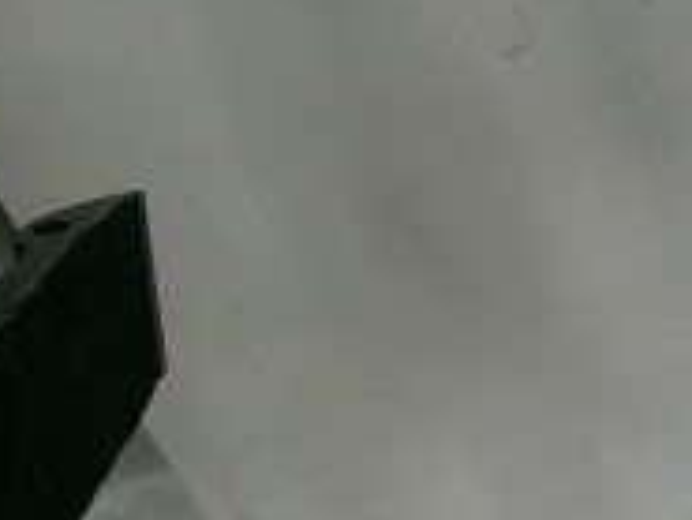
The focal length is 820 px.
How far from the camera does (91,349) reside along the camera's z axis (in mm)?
89

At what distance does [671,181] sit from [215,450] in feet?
0.329

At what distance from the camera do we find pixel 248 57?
0.136m

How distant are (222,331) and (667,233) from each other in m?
0.082

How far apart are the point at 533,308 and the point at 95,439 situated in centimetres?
8.2

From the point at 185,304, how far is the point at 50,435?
0.073 m

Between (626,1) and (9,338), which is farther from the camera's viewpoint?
(626,1)

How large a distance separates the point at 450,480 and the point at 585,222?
2.30 inches

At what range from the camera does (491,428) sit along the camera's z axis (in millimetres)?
156

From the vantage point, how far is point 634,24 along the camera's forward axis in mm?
125

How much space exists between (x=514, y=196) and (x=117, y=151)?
0.226ft

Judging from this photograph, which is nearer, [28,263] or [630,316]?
[28,263]

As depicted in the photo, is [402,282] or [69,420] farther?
[402,282]

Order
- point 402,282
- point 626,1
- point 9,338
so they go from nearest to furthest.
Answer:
1. point 9,338
2. point 626,1
3. point 402,282

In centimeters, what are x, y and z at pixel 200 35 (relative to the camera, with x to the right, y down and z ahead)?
(-2.4, -3.7, 13.5)

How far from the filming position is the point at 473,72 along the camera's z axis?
0.131 metres

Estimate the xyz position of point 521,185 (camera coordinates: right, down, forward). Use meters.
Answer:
(0.030, -0.013, 0.137)

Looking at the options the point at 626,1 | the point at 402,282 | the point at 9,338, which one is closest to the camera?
the point at 9,338

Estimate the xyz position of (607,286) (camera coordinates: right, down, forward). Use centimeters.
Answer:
(4.7, 0.5, 14.2)

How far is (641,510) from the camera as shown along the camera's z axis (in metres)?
0.159

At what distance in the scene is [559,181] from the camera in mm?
136

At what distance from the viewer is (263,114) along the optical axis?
0.139m

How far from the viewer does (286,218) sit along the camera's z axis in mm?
145
